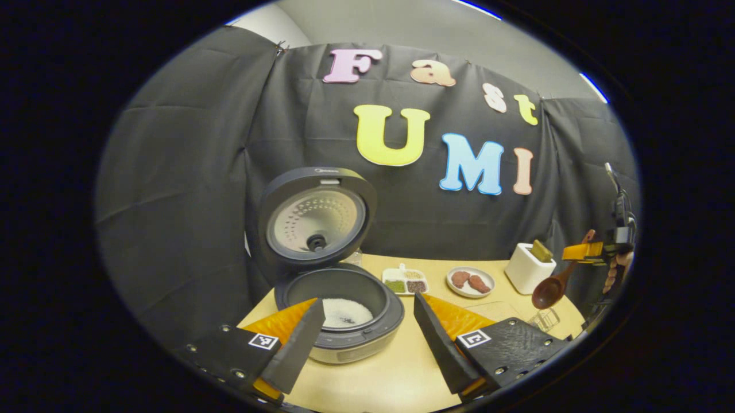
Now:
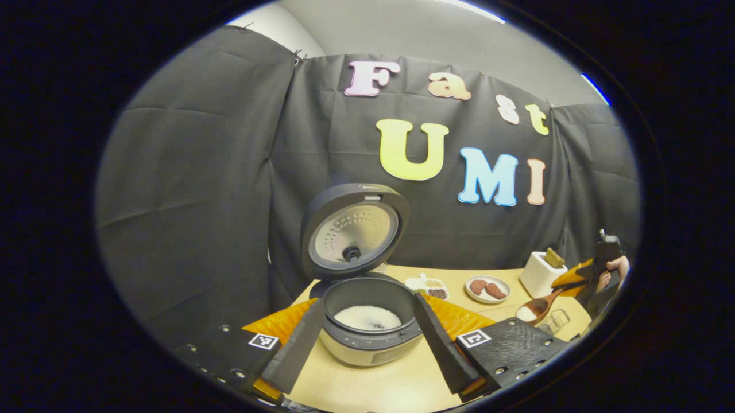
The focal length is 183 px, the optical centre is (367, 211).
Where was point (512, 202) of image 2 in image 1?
[497, 190]
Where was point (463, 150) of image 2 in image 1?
[445, 136]
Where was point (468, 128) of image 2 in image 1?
[451, 114]
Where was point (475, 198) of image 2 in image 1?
[458, 186]
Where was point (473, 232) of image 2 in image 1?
[455, 221]
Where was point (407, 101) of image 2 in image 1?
[388, 87]
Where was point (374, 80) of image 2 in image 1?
[355, 67]
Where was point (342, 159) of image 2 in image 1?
[318, 146]
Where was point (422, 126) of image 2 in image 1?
[403, 111]
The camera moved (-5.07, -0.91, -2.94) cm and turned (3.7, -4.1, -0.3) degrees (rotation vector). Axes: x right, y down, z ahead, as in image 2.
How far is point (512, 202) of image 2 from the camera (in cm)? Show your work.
In image 1: (497, 190)
Lens distortion: too large to triangulate
Depth by eye: about 80.1 cm
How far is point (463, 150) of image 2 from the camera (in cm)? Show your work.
In image 1: (445, 136)
Lens distortion: too large to triangulate
Depth by eye: about 78.2 cm
